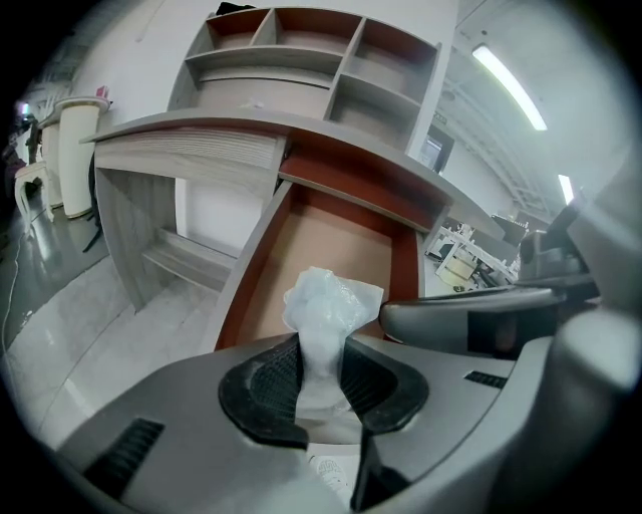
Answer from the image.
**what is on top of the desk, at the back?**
a shelf unit with open compartments

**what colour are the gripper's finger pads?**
black

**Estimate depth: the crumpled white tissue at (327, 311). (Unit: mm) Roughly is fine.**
About 92 mm.

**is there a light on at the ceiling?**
yes, there is

